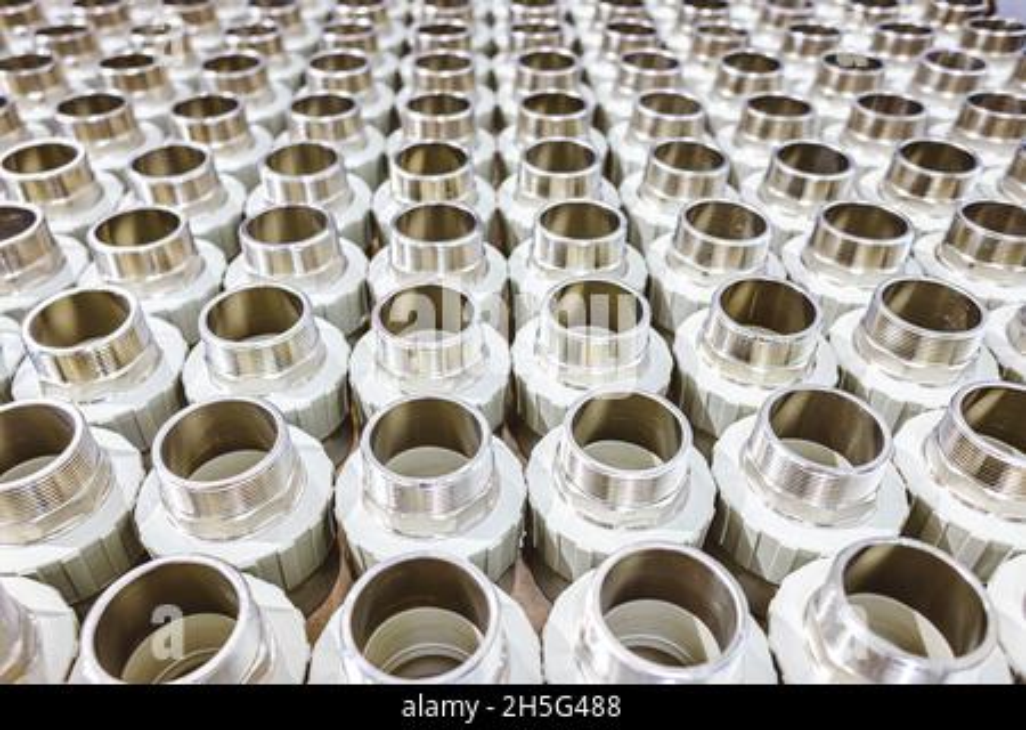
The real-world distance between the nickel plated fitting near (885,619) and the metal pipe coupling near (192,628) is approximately 10.7 inches.
